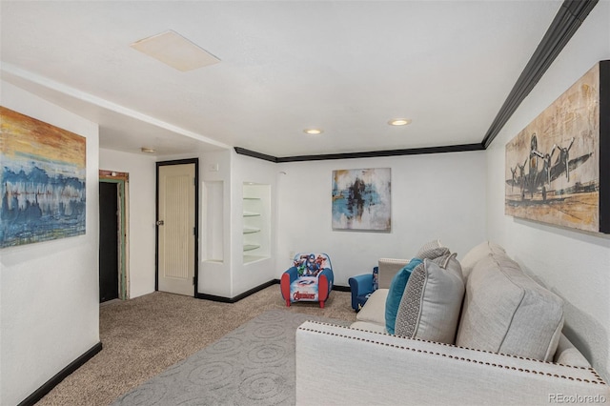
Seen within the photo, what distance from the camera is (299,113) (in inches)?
110

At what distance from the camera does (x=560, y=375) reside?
3.42ft

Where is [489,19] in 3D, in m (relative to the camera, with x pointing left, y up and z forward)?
(-0.81, 0.80, 1.37)

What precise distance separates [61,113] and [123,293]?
2940 mm

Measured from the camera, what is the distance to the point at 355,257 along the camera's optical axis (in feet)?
16.2

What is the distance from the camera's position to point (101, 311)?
13.2ft

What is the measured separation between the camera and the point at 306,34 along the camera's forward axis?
1494mm

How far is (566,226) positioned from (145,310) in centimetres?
440

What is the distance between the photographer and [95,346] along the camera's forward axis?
2900 millimetres

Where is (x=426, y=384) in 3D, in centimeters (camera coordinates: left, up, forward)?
(-47, -70, 121)

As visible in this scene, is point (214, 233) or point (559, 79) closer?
point (559, 79)

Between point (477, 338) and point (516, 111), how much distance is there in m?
1.90

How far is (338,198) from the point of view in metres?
5.02

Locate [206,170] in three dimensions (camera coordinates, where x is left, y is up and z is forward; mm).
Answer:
(1444, 481, 4598)

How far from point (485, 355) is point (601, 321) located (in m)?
0.41

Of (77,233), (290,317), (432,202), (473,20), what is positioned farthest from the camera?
(432,202)

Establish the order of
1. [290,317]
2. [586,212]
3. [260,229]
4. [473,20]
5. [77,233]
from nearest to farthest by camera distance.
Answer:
[586,212]
[473,20]
[77,233]
[290,317]
[260,229]

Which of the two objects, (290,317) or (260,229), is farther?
(260,229)

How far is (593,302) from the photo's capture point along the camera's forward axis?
46.0 inches

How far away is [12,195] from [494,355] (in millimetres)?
2781

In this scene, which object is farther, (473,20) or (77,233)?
(77,233)

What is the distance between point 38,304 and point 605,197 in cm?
323

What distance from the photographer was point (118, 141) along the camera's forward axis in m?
3.75
